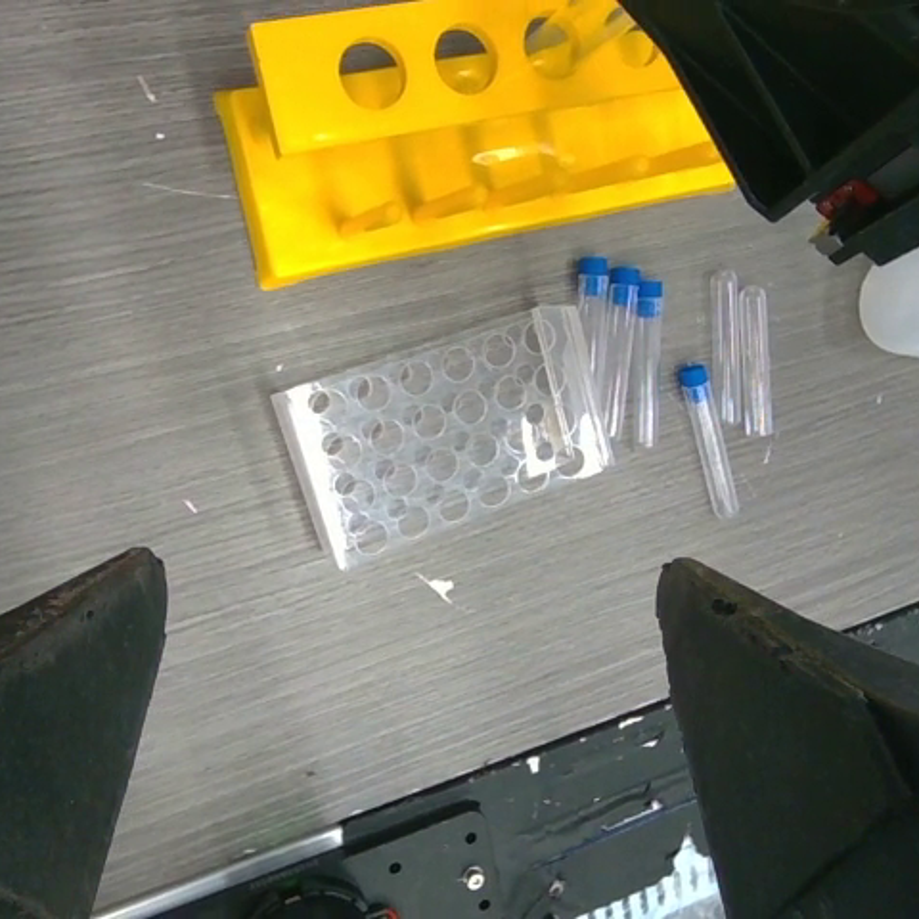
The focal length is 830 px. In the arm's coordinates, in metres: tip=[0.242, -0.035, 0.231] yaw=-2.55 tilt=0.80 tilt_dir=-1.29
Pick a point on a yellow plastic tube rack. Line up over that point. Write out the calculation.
Yellow plastic tube rack: pixel (425, 154)
Where the gripper would land: (264, 445)
Offset right in the image: about 0.067 m
Offset up in the image: about 0.121 m
Image right, in the arm's axes = (cos(yaw), sin(yaw)) = (cos(-2.55), sin(-2.55)) = (-0.830, -0.558)
Image up, in the arm's axes = (-sin(yaw), cos(yaw)) = (0.558, -0.830)
Move = offset right * image right + offset up * image up = 0.067 * (-0.830, -0.558) + 0.121 * (0.558, -0.830) = (0.012, -0.138) m
Goal = tip + move = (0.242, -0.035) + (0.012, -0.138) = (0.254, -0.173) m
Distance to move = sqrt(0.012^2 + (-0.138)^2) = 0.139 m
Already lined up (within 0.02 m)? 0.139 >= 0.02, so no
